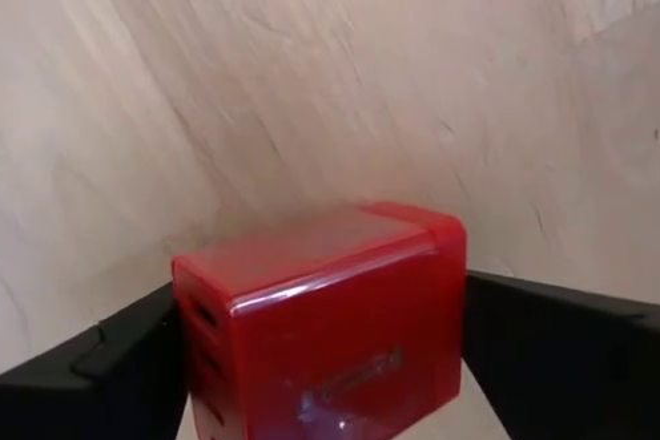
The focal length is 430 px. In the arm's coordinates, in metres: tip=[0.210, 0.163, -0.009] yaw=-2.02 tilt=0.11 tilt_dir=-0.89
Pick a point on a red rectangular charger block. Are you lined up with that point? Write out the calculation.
Red rectangular charger block: pixel (321, 302)
Going straight down, the gripper lands at: (330, 289)
Gap right in the image ~ -0.007 m
Gap up in the image ~ 0.012 m (measured in the arm's xy plane; from this camera angle, the point appears below the landing spot)
Image right, in the arm's axes = (cos(yaw), sin(yaw)) = (cos(-2.02), sin(-2.02)) = (-0.434, -0.901)
Image up, in the arm's axes = (-sin(yaw), cos(yaw)) = (0.901, -0.434)
Move = gap right * image right + gap up * image up = -0.007 * (-0.434, -0.901) + 0.012 * (0.901, -0.434) = (0.014, 0.001) m
Target = tip + move = (0.210, 0.163) + (0.014, 0.001) = (0.224, 0.164) m
Distance to move = sqrt(0.014**2 + 0.001**2) = 0.014 m
Lined up (within 0.02 m)? 0.014 < 0.02, so yes
